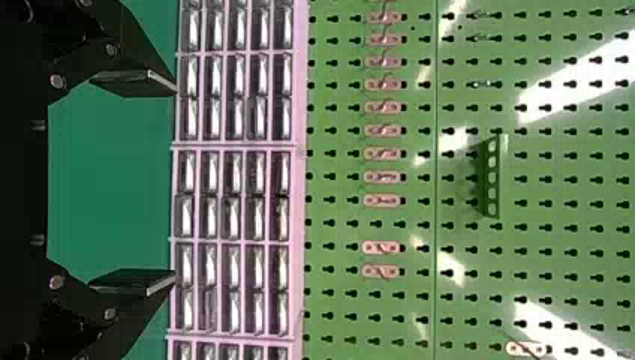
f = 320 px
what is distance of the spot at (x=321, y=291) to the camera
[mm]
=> Its depth is about 690 millimetres.
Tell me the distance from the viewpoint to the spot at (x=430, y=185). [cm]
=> Estimated at 67.9 centimetres.
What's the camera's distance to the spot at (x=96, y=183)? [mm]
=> Depth: 401 millimetres.
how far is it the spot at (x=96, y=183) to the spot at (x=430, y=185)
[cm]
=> I get 58.3 centimetres.
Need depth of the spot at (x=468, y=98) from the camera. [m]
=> The spot at (x=468, y=98) sits about 0.678 metres away.
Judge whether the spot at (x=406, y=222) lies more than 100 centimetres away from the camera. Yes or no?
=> No.
